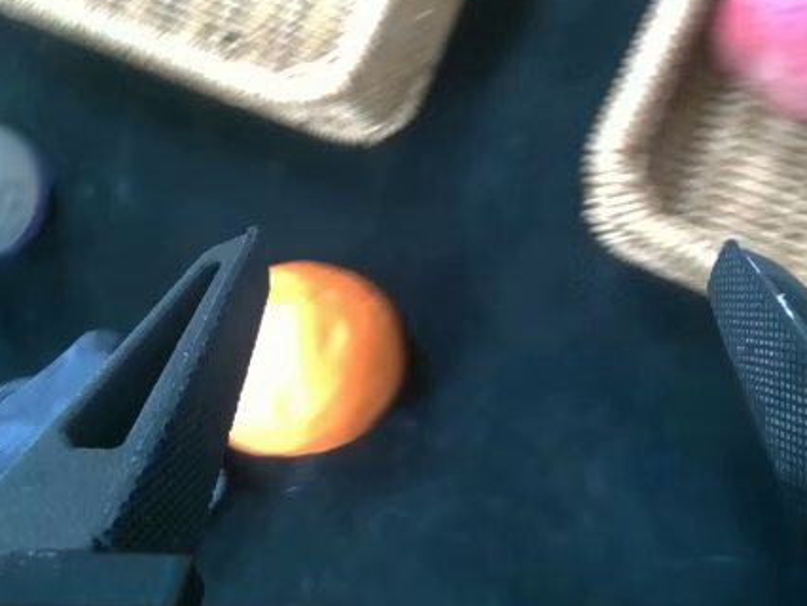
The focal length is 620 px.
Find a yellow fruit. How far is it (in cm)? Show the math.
Pixel: (326, 366)
Edge pixels: (304, 453), (349, 270)
Size in pixels = √((349 - 304)² + (453 - 270)²) = 188 px
True size ≈ 6.6 cm
Distance = focal length · true size / size in pixels = 620 · 6.6 / 188 = 21.8 cm
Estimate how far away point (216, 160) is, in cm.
28.0
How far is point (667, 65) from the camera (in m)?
0.18
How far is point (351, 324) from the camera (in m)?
0.21
